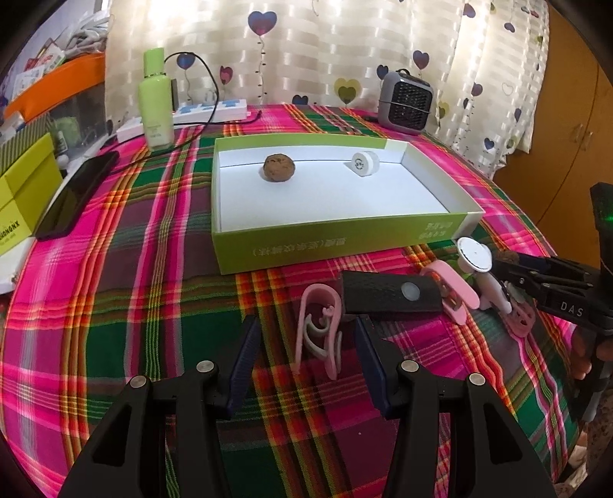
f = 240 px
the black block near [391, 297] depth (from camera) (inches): 5
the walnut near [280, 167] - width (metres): 0.03
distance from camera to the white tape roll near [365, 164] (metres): 0.23
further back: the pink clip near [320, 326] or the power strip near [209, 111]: power strip
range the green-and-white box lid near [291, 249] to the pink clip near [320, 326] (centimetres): 5
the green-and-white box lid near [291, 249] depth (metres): 0.14
